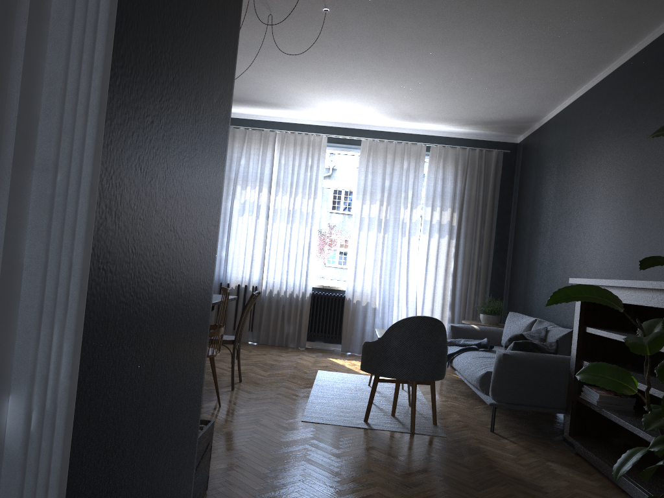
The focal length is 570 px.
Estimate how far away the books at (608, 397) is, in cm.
373.1
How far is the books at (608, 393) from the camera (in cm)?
372.7
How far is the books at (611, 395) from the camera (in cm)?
372.9
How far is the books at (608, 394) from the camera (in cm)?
372.8
